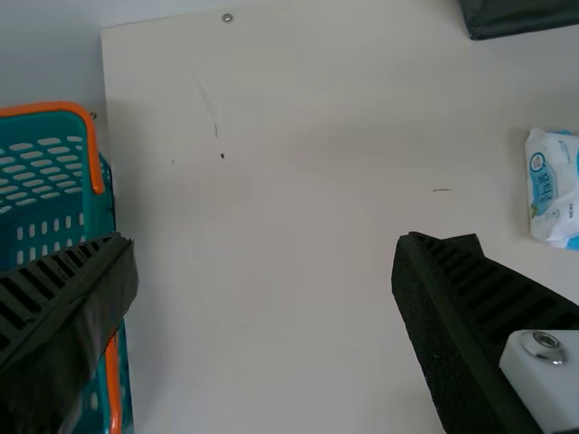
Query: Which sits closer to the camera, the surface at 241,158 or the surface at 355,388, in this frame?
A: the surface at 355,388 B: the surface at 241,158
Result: A: the surface at 355,388
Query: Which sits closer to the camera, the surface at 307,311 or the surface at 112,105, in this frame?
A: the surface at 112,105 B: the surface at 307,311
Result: B: the surface at 307,311
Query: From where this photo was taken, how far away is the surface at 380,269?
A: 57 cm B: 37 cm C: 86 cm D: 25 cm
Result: B: 37 cm
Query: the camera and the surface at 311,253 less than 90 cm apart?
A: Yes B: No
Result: A: Yes
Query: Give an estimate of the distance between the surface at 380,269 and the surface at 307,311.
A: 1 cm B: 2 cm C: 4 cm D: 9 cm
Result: D: 9 cm
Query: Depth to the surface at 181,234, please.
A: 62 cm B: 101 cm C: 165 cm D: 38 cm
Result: D: 38 cm
